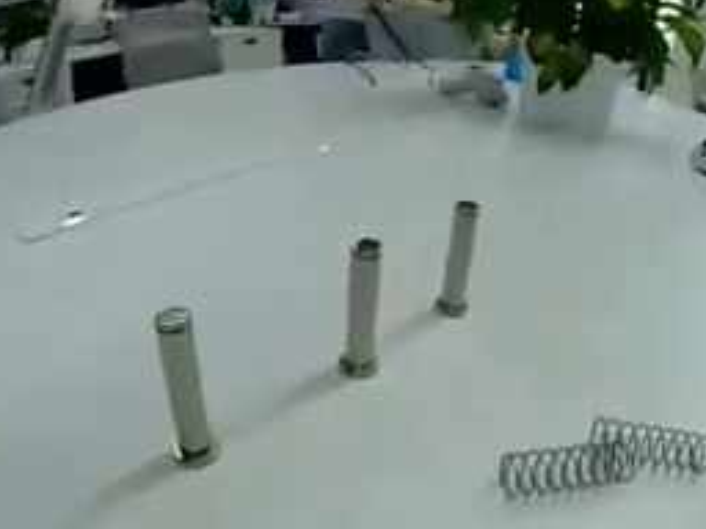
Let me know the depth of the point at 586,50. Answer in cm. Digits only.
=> 70.9
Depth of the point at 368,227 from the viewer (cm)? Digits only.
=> 39.6
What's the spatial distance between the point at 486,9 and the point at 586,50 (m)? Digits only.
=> 0.156
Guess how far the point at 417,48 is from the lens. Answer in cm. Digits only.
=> 153.4
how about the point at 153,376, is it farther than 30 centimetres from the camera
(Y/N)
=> N
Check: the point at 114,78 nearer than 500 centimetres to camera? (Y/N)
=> Y
